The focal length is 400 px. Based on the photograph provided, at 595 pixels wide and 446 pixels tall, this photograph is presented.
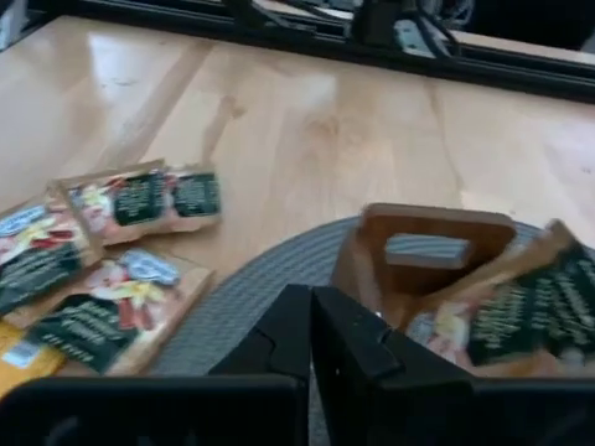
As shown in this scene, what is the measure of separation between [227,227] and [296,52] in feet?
0.935

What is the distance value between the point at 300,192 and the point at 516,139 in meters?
0.231

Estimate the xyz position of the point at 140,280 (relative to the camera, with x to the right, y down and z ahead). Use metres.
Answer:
(-0.079, 0.029, 0.197)

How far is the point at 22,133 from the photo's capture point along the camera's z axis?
27.8cm

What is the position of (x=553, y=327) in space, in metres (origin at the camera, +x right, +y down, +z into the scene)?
(0.092, 0.038, 0.150)

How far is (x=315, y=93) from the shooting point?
1.279 feet

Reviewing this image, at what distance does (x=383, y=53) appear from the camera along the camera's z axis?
0.447 m

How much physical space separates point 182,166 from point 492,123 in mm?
300

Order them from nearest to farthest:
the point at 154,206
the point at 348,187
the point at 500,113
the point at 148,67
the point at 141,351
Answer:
the point at 141,351
the point at 154,206
the point at 348,187
the point at 148,67
the point at 500,113

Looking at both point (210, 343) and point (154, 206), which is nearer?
point (210, 343)

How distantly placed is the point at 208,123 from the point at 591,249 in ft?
0.950

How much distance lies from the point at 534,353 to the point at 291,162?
200 millimetres

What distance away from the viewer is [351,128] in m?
0.354

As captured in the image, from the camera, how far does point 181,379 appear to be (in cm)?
3.5

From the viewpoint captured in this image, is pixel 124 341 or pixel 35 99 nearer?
pixel 124 341

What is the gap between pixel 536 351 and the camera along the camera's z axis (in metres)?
0.149

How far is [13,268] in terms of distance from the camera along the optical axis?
18.5 cm

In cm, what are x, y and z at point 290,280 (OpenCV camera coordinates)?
(-0.4, 3.2, 22.2)

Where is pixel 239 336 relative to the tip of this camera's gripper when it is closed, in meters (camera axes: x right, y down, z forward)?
(-0.031, 0.035, 0.083)

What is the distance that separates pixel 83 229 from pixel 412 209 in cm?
16.6

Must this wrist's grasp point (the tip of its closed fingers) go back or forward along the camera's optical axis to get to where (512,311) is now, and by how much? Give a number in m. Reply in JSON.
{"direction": "forward", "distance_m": 0.054}

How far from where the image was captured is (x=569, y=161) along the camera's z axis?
0.368 metres

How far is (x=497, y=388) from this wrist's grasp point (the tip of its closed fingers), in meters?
0.074

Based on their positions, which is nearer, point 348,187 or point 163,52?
point 348,187

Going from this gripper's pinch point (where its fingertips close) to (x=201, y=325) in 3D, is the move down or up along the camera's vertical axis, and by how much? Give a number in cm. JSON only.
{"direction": "down", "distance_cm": 3.0}

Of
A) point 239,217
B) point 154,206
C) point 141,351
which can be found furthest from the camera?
point 239,217

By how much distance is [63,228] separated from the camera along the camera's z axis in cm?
20.5
